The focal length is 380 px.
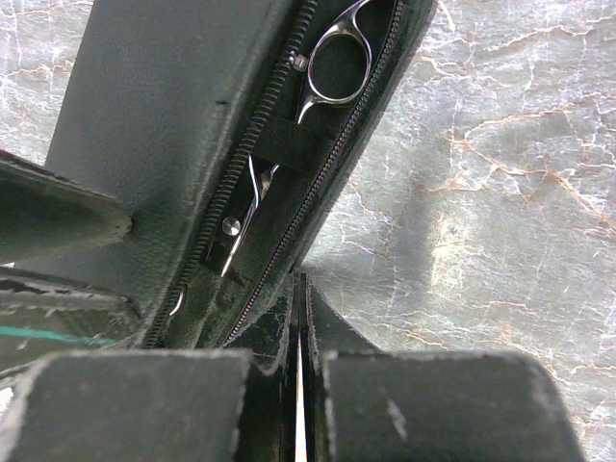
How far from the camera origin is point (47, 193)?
88 mm

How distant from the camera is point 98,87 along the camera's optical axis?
0.393 ft

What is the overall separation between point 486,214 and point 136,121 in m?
0.12

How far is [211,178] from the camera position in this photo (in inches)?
3.88

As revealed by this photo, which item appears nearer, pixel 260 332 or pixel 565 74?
pixel 260 332

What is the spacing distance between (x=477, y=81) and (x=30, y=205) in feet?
0.45

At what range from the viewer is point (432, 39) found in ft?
0.42

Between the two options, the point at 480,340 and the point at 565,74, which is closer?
the point at 565,74

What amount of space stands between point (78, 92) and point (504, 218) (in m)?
0.15

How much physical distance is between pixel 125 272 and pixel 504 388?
0.338 feet

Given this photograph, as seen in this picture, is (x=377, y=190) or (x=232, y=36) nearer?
(x=232, y=36)

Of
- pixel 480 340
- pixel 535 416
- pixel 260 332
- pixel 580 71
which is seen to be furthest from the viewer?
pixel 480 340

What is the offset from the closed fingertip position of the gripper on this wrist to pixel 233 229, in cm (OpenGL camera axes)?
(-2.7, 2.2, 0.2)

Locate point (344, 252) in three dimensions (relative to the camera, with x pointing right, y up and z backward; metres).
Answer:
(0.015, -0.008, -0.147)

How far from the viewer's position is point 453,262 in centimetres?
13.9

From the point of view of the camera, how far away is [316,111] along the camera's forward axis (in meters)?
0.13

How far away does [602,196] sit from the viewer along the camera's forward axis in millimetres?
125

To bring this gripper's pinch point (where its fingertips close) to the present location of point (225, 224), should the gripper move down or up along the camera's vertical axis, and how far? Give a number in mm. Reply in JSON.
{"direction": "up", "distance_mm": 24}

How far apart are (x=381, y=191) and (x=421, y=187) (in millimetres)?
14

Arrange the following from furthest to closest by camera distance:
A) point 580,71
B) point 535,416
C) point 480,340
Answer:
point 480,340 → point 580,71 → point 535,416

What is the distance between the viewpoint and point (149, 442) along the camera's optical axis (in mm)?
30

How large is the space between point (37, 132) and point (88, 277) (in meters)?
0.09

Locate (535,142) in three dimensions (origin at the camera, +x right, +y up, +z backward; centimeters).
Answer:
(7.8, 3.0, -12.6)

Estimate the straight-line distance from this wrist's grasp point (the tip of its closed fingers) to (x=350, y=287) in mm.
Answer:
20

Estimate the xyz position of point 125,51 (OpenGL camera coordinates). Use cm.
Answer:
(-5.5, 5.5, -11.3)

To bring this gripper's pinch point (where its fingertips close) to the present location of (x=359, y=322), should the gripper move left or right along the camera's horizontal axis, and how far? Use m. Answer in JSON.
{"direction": "right", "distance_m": 0.023}

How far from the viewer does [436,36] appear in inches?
4.99
